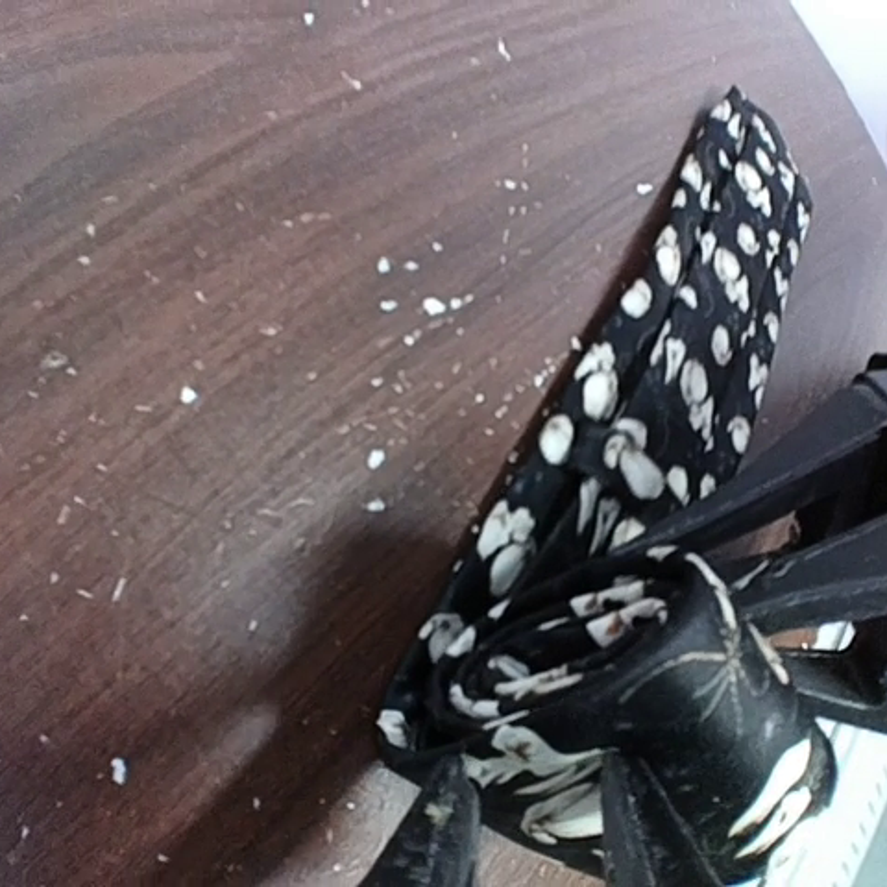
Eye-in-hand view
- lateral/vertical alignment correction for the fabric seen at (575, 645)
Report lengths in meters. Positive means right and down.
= (+0.005, -0.015)
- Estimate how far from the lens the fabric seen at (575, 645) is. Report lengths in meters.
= 0.102
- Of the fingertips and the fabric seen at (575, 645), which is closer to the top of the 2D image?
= the fabric seen at (575, 645)
